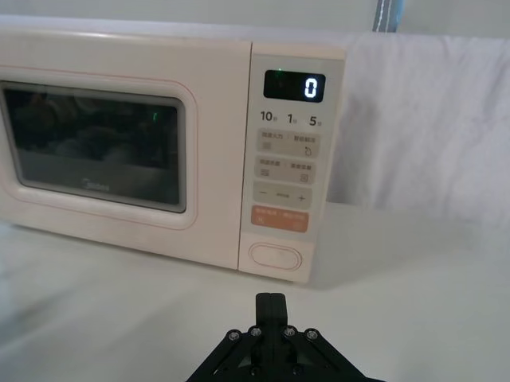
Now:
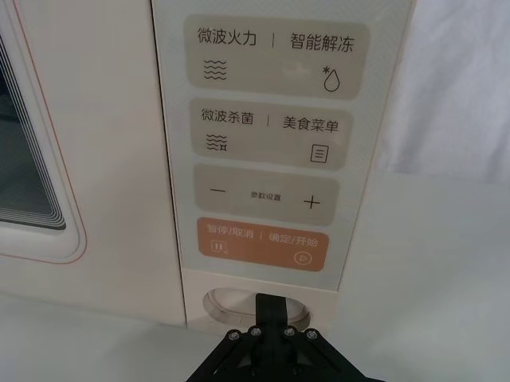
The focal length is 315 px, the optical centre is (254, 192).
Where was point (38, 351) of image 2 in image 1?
[160, 277]
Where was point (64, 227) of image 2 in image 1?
[185, 210]
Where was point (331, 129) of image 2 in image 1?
[308, 168]
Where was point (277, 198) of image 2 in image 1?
[287, 196]
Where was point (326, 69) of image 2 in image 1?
[306, 147]
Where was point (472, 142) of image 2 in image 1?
[427, 190]
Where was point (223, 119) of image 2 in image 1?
[268, 163]
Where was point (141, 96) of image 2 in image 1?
[237, 153]
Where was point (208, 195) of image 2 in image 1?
[258, 194]
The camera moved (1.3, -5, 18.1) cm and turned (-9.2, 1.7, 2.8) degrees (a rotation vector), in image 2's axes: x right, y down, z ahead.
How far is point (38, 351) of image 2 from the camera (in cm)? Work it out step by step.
In image 1: (160, 277)
Lens distortion: small
Without the rotation = (160, 277) rotated by (9.2, -1.7, -2.8) degrees = (156, 230)
Disparity in y = 230 - 351 = -121 px
Pixels from centre = 230 - 192 = 38 px
Depth = (focal length * move down - pixels from centre * move ahead) / disparity = (315 * (-5) - 38 * 18.1) / (-121) = (-1575 - 687.8) / (-121) = -2262.8 / (-121) = 18.7 cm
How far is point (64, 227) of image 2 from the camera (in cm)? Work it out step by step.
In image 1: (185, 210)
Lens distortion: small
Without the rotation = (185, 210) rotated by (9.2, -1.7, -2.8) degrees = (175, 163)
Disparity in x = 175 - 64 = 111 px
Pixels from centre = 175 - 254 = -79 px
Depth = (focal length * move right - pixels from centre * move ahead) / disparity = (315 * 1.3 - (-79) * 18.1) / 111 = (409.5 - (-1429.9)) / 111 = 1839.4 / 111 = 16.6 cm
